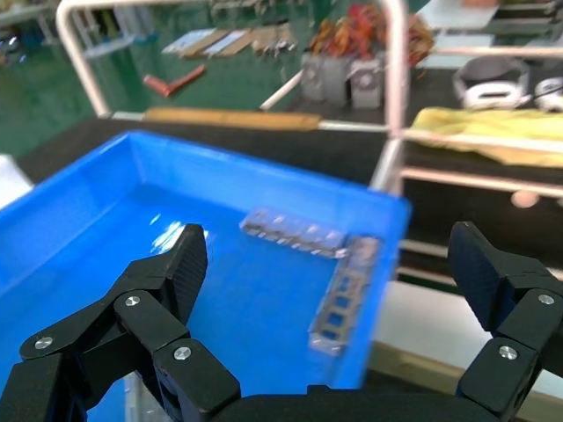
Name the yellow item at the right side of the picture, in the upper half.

A yellow cloth

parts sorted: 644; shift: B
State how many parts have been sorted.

644 parts

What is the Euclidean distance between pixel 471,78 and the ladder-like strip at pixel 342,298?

110.7 cm.

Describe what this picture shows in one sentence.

A black two-fingered gripper is over a blue bin holding a few clear and metallic-looking strips, with a pale metal frame, a yellow cloth and other blurry items on a green floor behind it.

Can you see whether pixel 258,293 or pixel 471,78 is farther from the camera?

Pixel 471,78.

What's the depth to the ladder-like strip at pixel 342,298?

36.1 cm.

